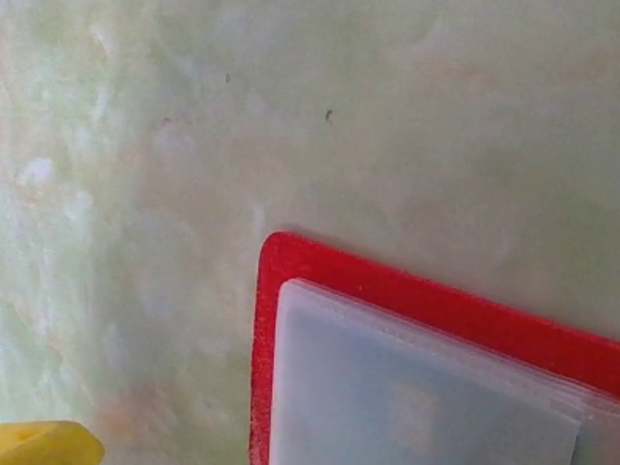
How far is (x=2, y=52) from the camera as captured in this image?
0.679 feet

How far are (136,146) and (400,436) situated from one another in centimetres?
9.6

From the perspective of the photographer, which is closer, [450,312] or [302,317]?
[450,312]

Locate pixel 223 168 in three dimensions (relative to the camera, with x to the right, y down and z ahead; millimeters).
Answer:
(-17, -13, 129)

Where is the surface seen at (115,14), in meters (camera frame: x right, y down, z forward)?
(-0.045, -0.050, 0.151)

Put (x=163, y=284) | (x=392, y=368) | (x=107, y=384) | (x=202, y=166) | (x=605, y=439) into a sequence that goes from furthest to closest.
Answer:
(x=107, y=384), (x=163, y=284), (x=202, y=166), (x=392, y=368), (x=605, y=439)

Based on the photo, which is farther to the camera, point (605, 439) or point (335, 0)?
point (335, 0)

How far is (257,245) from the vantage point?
0.408 feet

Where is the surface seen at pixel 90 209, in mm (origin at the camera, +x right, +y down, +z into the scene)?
(-61, -6, 178)

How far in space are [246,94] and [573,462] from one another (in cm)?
8.5

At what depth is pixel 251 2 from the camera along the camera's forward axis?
0.377 ft

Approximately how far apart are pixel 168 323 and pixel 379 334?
7.6 cm

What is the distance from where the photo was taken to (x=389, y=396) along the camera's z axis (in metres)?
0.095

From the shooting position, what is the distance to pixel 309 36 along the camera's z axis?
0.345 ft

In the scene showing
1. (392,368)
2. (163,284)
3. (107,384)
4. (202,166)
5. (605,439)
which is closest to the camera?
(605,439)

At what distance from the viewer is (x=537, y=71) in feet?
0.249

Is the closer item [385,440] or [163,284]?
[385,440]

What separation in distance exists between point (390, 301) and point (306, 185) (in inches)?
1.08

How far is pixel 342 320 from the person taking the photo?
0.333ft

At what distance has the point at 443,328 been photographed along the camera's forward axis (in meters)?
0.090

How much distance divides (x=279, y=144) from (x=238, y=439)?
7.0cm

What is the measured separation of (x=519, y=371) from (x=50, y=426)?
0.141 meters

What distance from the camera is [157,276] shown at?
15.6 centimetres
